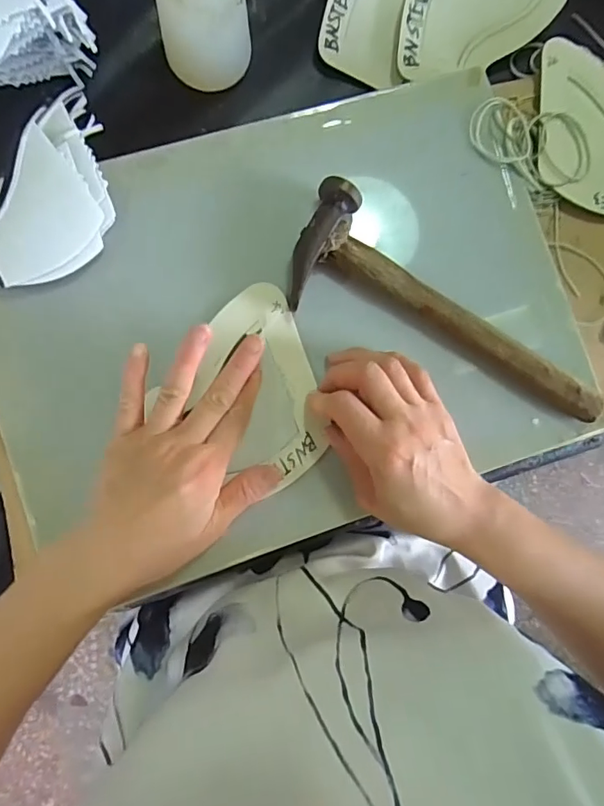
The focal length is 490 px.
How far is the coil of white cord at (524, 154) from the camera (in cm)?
38.2
